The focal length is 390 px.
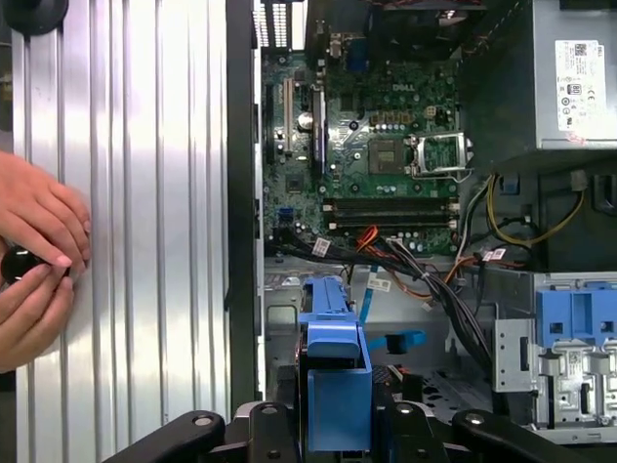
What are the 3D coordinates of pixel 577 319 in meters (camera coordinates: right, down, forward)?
(0.221, 0.073, 0.317)

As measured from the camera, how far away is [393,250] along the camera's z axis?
0.42 meters

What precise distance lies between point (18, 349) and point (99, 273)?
0.366 ft

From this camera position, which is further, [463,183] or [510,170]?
[463,183]

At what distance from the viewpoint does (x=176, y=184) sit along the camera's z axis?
0.47m

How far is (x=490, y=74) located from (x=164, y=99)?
37.3 cm

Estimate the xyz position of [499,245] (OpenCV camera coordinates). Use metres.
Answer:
(0.221, 0.017, 0.449)

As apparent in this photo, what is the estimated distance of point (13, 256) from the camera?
414 mm

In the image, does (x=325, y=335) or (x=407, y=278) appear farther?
(x=407, y=278)

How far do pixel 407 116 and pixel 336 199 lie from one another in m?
0.13

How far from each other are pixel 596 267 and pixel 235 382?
367mm

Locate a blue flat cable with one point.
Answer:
(401,340)

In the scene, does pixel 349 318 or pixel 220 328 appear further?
pixel 220 328

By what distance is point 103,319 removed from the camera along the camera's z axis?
0.47 meters

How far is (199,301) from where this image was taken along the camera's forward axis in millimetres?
469

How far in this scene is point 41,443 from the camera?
1.514ft

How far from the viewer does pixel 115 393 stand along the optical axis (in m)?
0.47

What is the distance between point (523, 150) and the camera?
34.8 centimetres
